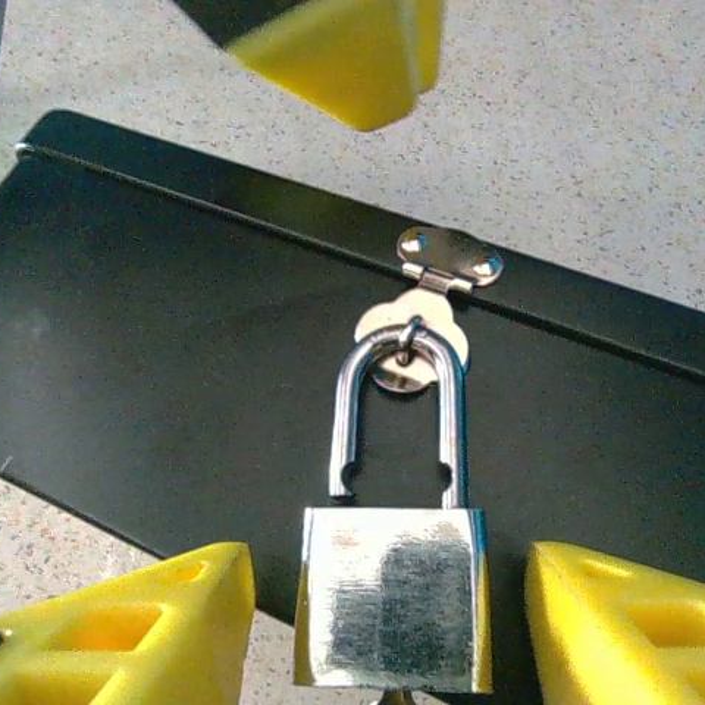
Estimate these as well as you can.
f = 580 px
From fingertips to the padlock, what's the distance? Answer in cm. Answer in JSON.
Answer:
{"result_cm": 1.2}
